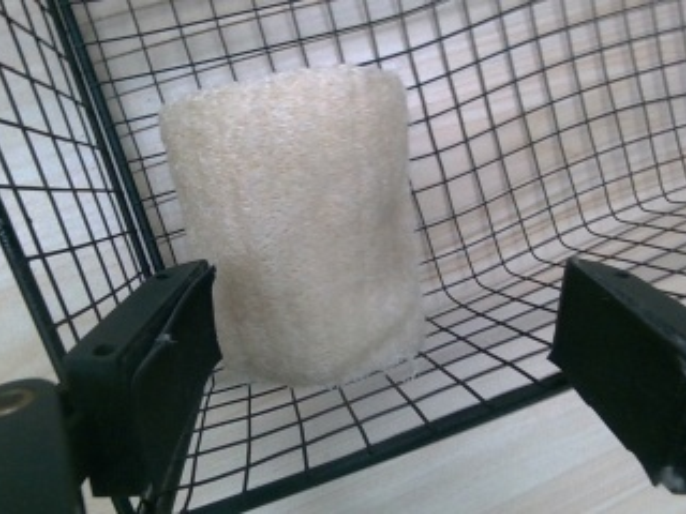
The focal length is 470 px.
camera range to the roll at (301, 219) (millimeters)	103
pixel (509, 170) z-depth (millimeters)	182
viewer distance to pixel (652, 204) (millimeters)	196
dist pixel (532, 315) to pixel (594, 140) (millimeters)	76
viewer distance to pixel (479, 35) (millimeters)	173
